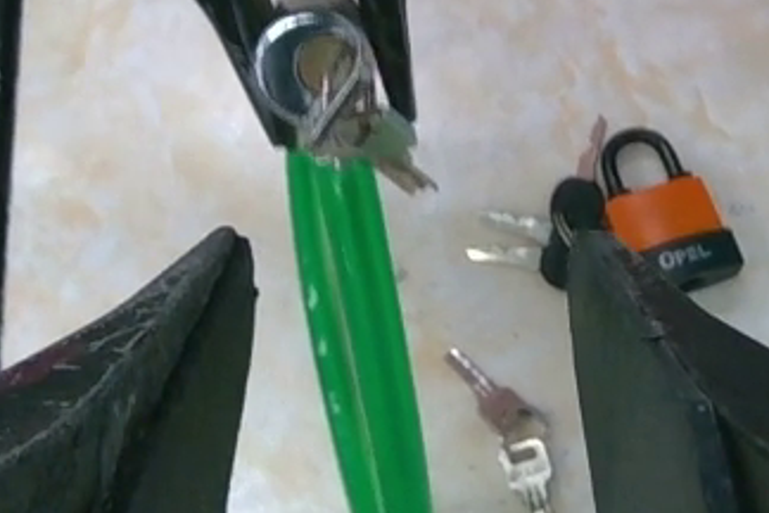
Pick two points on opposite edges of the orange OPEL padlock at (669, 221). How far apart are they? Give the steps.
True size ≈ 7.3 cm
Opposite edges: (605, 147), (720, 280)
Size in pixels = √((720 - 605)² + (280 - 147)²) = 176 px
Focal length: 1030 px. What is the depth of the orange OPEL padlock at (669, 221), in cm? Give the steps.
Depth = focal length × true size / size in pixels = 1030 × 7.3 / 176 = 42.7 cm
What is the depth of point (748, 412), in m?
0.081
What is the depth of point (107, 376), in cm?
8.9
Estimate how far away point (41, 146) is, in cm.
45.7
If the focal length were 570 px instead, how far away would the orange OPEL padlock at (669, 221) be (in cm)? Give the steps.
Depth = focal length × true size / size in pixels = 570 × 7.3 / 176 = 23.6 cm
